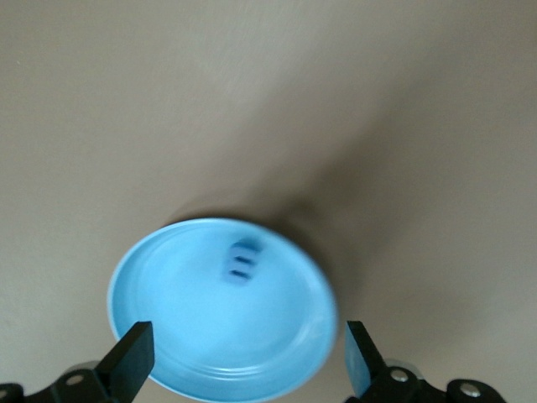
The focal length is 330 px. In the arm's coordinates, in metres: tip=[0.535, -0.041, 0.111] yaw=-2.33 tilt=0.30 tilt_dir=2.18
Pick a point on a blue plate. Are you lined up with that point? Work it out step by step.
Blue plate: pixel (237, 302)
Going straight down, the gripper lands at: (265, 233)
Offset right in the picture: about -0.029 m
Offset up in the picture: about -0.077 m
Picture right, in the arm's axes = (cos(yaw), sin(yaw)) = (cos(-2.33), sin(-2.33)) = (-0.688, -0.725)
Picture up, in the arm's axes = (-sin(yaw), cos(yaw)) = (0.725, -0.688)
Move = offset right * picture right + offset up * picture up = -0.029 * (-0.688, -0.725) + (-0.077) * (0.725, -0.688) = (-0.036, 0.074) m
Target = tip + move = (0.535, -0.041) + (-0.036, 0.074) = (0.499, 0.033) m
Distance to move = sqrt((-0.036)^2 + 0.074^2) = 0.082 m
Lined up (within 0.02 m)? 0.082 >= 0.02, so no
